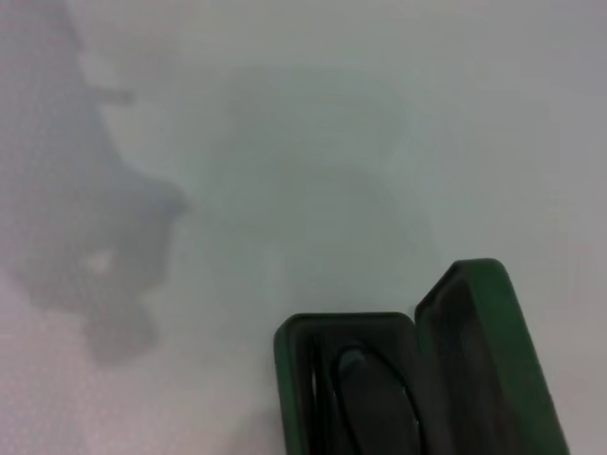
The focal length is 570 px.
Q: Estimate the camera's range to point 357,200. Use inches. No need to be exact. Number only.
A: 12
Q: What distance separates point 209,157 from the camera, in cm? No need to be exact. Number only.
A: 27
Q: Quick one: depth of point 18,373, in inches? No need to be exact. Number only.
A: 8
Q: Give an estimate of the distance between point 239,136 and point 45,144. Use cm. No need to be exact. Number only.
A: 9
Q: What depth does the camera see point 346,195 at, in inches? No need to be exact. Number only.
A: 11
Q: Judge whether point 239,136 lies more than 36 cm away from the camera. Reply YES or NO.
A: NO
